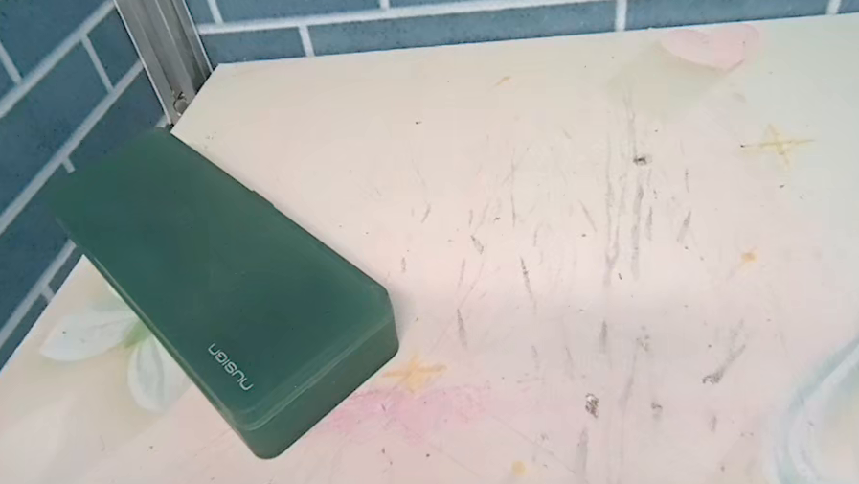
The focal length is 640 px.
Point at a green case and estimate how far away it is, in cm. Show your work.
Location: (272, 320)
Edges: (150, 331), (284, 216)
Apparent size = √((284 − 150)² + (331 − 216)²) = 177 px
Physical size ≈ 6.9 cm
Depth = focal length × physical size / apparent size = 640 × 6.9 / 177 = 24.9 cm
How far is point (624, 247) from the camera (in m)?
0.27
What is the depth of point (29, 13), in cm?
37.1
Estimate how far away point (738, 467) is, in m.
0.20
